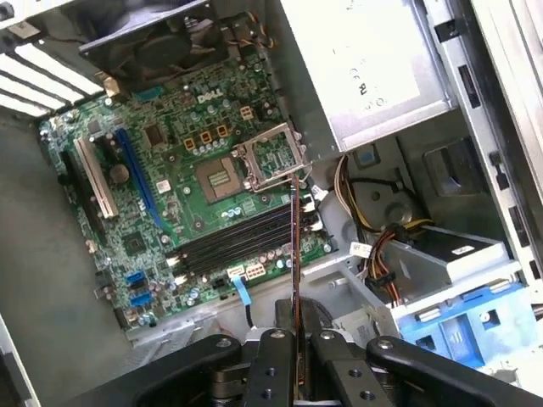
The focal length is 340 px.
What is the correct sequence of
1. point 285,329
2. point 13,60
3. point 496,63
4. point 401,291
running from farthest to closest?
point 401,291 > point 13,60 > point 496,63 > point 285,329

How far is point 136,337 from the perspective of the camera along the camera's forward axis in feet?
1.22

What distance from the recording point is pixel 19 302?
0.828 ft

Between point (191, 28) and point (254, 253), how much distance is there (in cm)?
21.5

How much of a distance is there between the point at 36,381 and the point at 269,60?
13.68 inches

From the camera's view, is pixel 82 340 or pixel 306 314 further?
pixel 82 340

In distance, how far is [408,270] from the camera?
294mm

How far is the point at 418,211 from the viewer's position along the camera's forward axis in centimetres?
36.8

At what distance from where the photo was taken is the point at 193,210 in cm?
35.7

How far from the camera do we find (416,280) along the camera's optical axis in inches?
11.15

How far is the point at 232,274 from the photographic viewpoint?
0.35m

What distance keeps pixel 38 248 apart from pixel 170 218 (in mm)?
120

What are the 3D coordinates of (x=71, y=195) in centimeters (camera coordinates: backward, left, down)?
(-35.5, 21.4, -1.3)

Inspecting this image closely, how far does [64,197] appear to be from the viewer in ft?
1.16

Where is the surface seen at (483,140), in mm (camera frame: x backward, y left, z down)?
(-204, -129, -41)

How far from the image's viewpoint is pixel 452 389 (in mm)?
85

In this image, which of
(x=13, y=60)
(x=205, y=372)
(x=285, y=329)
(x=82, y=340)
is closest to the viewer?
(x=205, y=372)

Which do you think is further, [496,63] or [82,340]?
[82,340]

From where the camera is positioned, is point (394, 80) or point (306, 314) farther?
point (394, 80)

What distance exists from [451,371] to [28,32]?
277 millimetres

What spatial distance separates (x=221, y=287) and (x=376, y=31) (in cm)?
27.6

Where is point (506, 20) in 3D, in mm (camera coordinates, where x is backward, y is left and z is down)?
(-195, -137, -110)

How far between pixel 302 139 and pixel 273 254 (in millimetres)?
121
